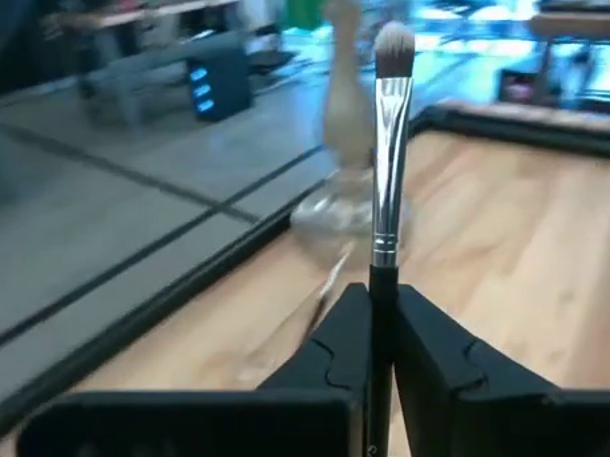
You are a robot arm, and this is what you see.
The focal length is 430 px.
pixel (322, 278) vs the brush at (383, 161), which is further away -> pixel (322, 278)
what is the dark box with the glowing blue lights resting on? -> it's resting on the grey floor.
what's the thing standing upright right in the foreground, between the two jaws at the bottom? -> a makeup brush
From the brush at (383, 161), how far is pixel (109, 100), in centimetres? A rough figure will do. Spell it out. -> four hundred forty-six centimetres
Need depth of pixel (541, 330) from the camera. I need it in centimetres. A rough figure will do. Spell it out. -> thirty-four centimetres
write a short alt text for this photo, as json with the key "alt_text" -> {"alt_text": "a slim brush with a silver ferrule held upright in a black gripper, with a blurry wooden table and room behind it"}
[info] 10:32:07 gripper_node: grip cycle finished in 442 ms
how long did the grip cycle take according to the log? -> the grip cycle took 442 ms.
